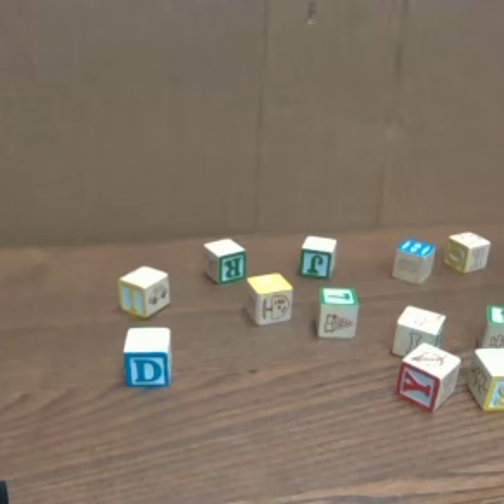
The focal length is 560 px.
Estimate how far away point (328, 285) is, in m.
0.531
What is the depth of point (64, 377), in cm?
39.7
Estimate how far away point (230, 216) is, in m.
0.623
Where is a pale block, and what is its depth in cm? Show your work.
Pixel: (428, 368)
Endpoints: (416, 402), (440, 349)
Size in pixels = √((440 - 416)² + (402 - 349)²) = 58 px
Real size ≈ 4.0 cm
Distance from the camera = focal length · real size / size in pixels = 560 · 4.0 / 58 = 38.6 cm
